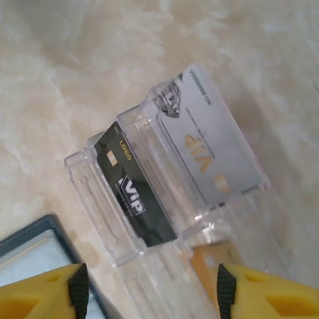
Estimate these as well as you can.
the silver VIP card @ <208, 152> side relative to gripper (left/right):
Right
fingertip plane to the box @ <151, 311>:
10 cm
sideways move to the yellow-orange card @ <218, 258>:
Right: 4 cm
depth to the silver VIP card @ <208, 152>:
18 cm
L/R of the black VIP credit card @ <134, 194> w.r.t. gripper:
Left
wrist-cam vertical offset from the gripper axis to the box @ <151, 311>:
Down: 15 cm
